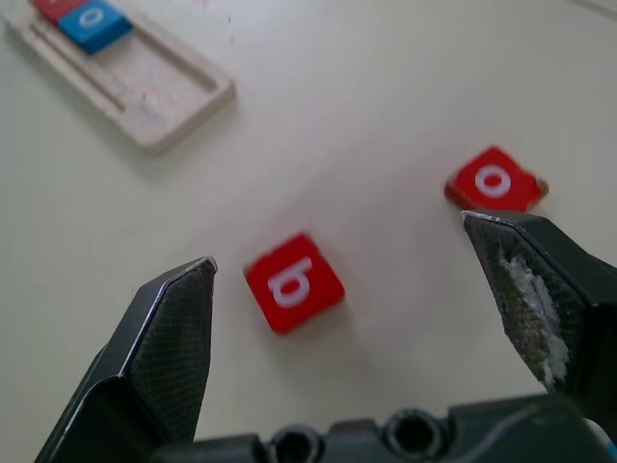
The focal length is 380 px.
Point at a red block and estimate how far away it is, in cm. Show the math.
Location: (294, 285)
Opposite edges: (259, 303), (327, 263)
Apparent span = sqrt((327 - 259)^2 + (303 - 263)^2) = 79 px
Actual span: about 3.0 cm
Depth = focal length * actual span / apparent span = 380 * 3.0 / 79 = 14.4 cm
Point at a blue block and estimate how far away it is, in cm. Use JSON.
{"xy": [94, 24], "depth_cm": 21.3}
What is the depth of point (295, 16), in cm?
22.5
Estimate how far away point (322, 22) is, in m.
0.222
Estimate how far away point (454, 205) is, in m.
0.159
